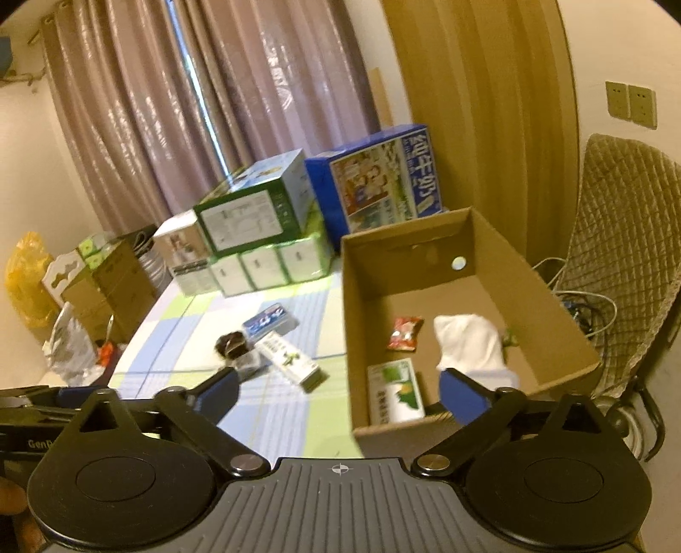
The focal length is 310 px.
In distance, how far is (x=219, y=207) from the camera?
0.583 m

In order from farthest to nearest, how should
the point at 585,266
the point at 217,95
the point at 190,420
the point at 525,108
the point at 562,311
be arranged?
the point at 217,95
the point at 585,266
the point at 525,108
the point at 562,311
the point at 190,420

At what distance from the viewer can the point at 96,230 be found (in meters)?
1.700

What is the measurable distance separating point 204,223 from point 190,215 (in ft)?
0.378

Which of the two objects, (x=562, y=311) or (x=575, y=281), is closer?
(x=562, y=311)

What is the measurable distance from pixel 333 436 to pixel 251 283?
0.416 m

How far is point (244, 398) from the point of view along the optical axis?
0.453 meters

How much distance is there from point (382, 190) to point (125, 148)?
164.4cm

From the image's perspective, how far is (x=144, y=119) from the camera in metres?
1.313

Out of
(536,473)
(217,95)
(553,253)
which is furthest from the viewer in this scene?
(217,95)

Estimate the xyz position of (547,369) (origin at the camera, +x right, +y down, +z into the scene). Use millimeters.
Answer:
(236, 85, 299)

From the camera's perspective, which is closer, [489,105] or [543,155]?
[489,105]

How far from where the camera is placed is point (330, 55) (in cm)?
120.1

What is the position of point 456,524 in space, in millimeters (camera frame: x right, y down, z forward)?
(19, 38, 40)

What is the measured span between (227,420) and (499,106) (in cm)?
90.1

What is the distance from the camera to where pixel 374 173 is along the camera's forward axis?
0.608m

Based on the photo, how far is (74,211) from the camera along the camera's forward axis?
5.061ft

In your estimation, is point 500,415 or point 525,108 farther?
point 525,108

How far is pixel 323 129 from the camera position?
1443 mm

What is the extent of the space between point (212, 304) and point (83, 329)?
896mm

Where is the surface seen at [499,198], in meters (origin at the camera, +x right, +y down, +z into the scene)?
(0.445, -0.266, 0.780)

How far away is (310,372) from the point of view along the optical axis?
43.2cm

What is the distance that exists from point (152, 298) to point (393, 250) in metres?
1.483
